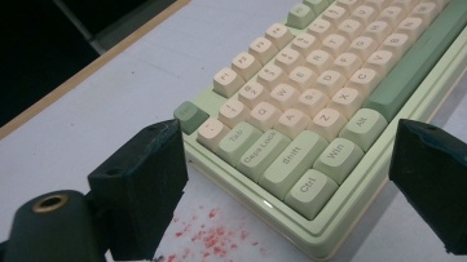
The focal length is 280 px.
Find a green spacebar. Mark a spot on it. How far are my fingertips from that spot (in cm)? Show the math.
Where the fingertips would meet: at (286, 143), depth ~ 10.8 cm
Green spacebar: at (390, 97), depth ~ 15.6 cm
Forward = object depth - fingertip depth = 15.6 - 10.8 = 4.8 cm
Right of the fingertips ~ 6.0 cm
Down from the fingertips ~ -2.8 cm
Distance = sqrt(forward**2 + right**2 + down**2) = sqrt(4.8**2 + 6.0**2 + (-2.8)**2) = 8.2 cm
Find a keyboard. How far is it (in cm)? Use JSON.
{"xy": [351, 67], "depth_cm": 17.8}
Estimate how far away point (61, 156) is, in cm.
27.2
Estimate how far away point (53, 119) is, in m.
0.324
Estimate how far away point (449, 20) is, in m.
0.179
